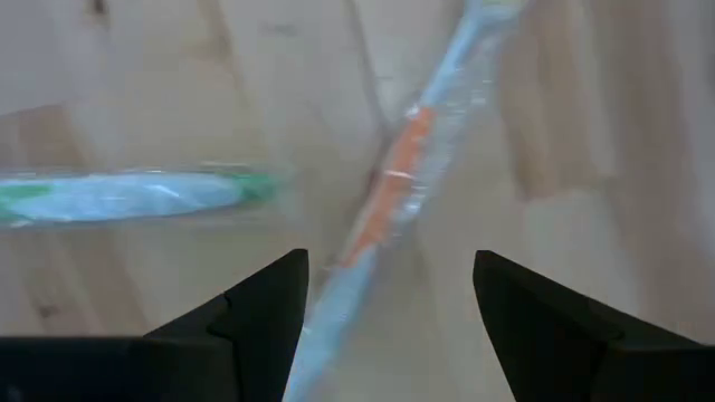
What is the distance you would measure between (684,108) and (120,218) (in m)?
0.217

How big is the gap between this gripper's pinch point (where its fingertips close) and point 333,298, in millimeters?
30

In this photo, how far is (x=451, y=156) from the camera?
0.131 meters

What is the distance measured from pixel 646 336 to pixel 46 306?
5.94 inches

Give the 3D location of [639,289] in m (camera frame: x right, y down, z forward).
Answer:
(0.120, 0.037, 0.153)

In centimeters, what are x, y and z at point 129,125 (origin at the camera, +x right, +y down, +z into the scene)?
(-7.0, -2.3, 11.0)

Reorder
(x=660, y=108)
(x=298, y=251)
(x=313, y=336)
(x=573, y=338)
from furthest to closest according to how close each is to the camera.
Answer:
(x=660, y=108) → (x=313, y=336) → (x=298, y=251) → (x=573, y=338)

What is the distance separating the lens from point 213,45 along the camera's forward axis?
0.113m

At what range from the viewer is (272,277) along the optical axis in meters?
0.084

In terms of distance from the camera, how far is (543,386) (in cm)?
7.3

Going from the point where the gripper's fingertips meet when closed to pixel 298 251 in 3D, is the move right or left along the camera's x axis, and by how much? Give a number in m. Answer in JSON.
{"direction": "left", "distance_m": 0.027}

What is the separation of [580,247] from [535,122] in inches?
2.13

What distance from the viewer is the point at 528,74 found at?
135 mm

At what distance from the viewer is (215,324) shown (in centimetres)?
6.2

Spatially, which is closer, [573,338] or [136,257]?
[573,338]

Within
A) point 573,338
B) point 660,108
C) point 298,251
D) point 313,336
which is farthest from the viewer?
point 660,108

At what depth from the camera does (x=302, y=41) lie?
0.118 m

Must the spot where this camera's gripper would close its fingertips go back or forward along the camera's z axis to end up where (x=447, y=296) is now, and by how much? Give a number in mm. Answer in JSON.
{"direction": "forward", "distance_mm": 26}

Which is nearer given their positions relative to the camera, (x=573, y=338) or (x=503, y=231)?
(x=573, y=338)

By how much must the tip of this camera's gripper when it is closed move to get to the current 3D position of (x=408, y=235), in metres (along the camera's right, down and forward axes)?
(0.007, -0.007, 0.021)

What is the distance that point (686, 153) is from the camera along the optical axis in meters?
0.152

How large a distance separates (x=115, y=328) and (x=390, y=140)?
0.108 m

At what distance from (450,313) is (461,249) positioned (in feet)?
0.080

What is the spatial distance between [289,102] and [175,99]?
35 millimetres

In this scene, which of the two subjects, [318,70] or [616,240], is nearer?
[318,70]

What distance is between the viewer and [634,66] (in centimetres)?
14.4

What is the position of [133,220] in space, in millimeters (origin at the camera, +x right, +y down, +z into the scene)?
(-70, 6, 112)
